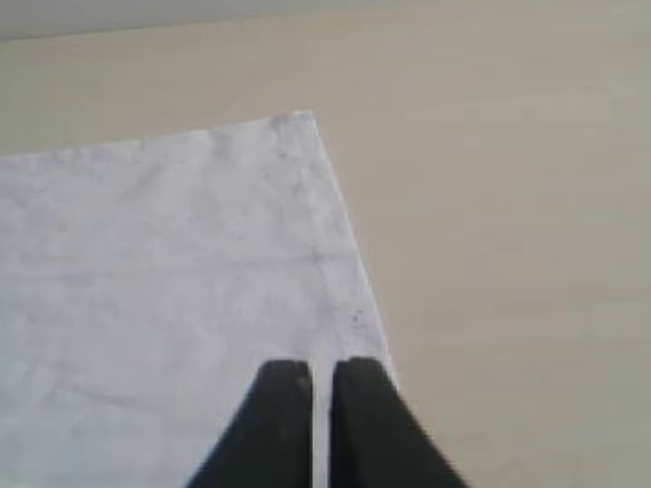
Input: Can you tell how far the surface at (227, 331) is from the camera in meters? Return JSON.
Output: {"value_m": 0.387}
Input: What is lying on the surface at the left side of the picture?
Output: A whitish, creased piece of cloth
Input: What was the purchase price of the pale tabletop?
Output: The photo does not show what the tabletop cost, so I cannot tell.
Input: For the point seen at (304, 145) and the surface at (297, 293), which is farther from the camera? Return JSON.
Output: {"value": "point seen at (304, 145)"}
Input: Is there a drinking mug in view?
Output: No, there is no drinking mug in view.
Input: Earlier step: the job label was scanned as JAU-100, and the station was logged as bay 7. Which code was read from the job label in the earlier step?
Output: The code read from the job label was JAU-100.
